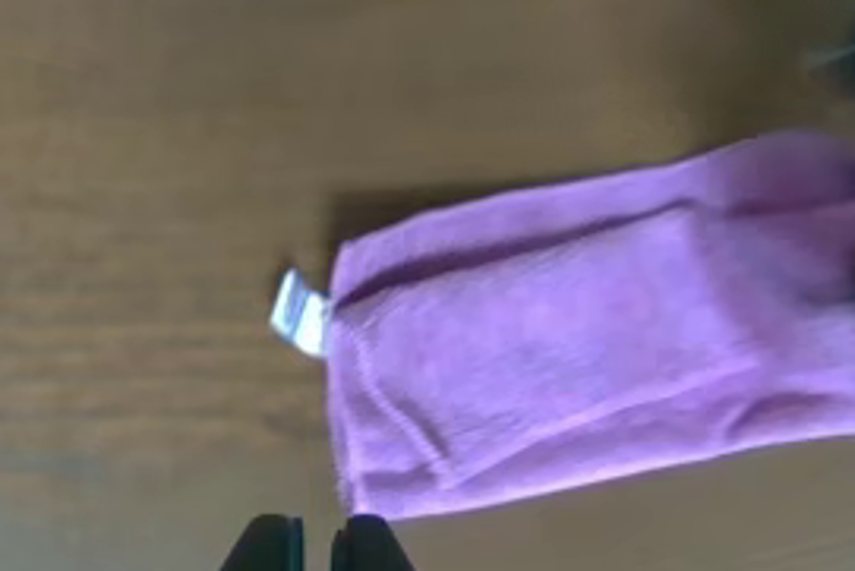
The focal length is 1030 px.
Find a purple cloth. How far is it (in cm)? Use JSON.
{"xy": [613, 326], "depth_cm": 41.6}
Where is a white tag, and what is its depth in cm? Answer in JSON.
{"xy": [298, 317], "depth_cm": 40.3}
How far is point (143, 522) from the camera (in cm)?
37.6
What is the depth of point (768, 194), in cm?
45.4
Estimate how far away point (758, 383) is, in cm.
42.4
